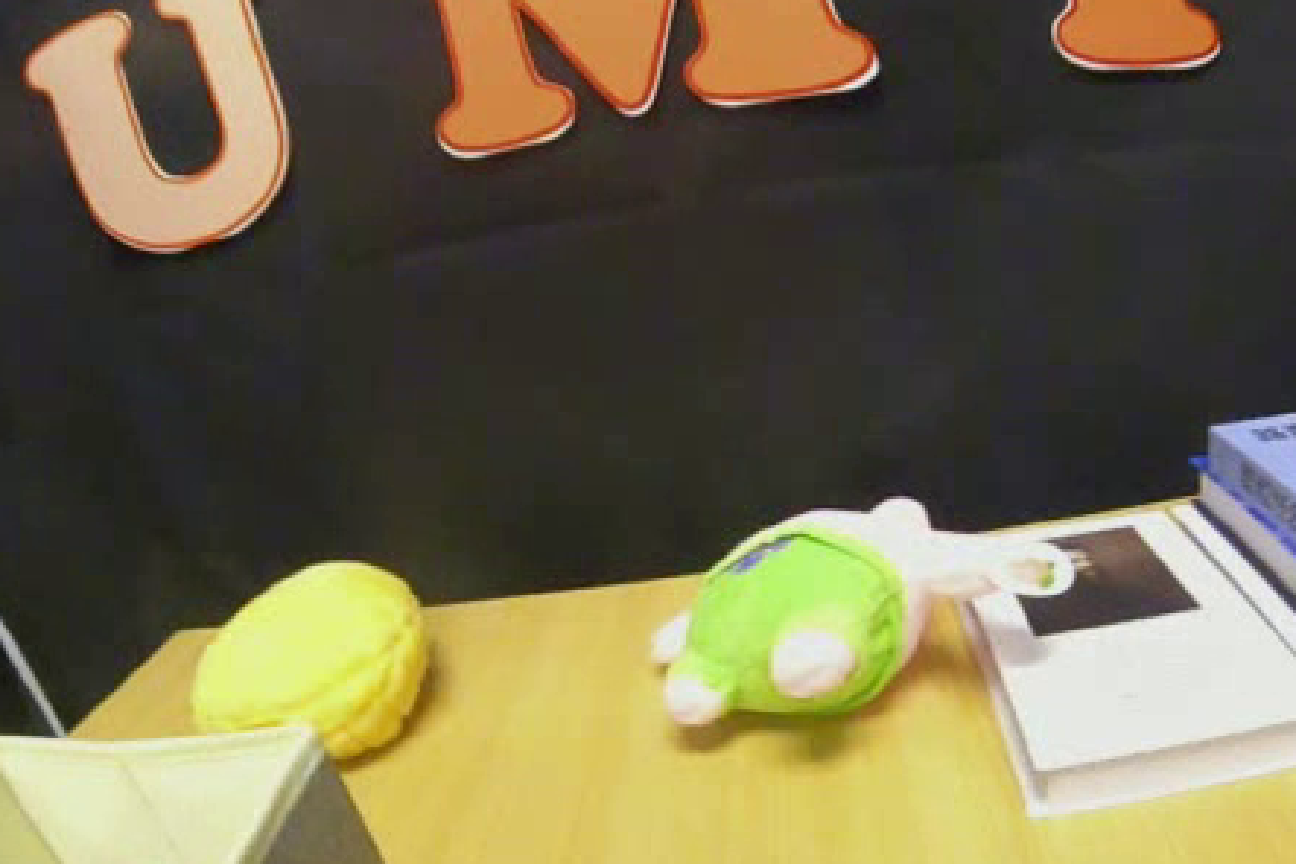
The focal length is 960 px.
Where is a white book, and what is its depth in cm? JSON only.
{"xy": [1154, 696], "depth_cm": 38.7}
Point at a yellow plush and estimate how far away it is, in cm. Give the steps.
Location: (313, 661)
Edge pixels: (217, 633), (423, 676)
Apparent size = √((423 - 217)² + (676 - 633)²) = 210 px
True size ≈ 13.8 cm
Depth = focal length × true size / apparent size = 960 × 13.8 / 210 = 63.1 cm
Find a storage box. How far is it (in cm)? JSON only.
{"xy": [54, 850], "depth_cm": 40.8}
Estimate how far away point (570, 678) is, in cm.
63.8
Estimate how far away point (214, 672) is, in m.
0.59
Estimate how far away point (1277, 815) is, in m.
0.32
